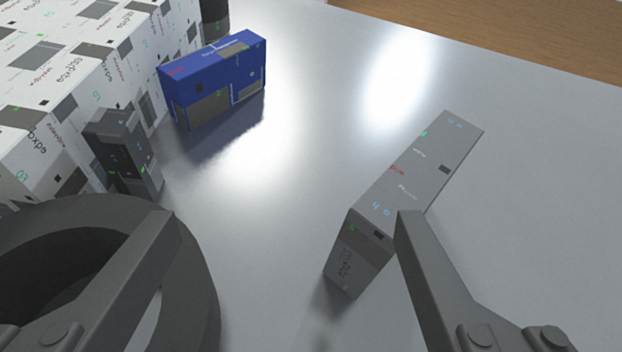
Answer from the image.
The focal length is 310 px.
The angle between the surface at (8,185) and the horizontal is 90°.
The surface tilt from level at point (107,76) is 90°.
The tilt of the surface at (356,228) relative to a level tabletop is 90°.
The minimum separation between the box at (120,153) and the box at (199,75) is 0.050 meters.
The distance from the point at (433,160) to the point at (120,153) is 0.162 meters.
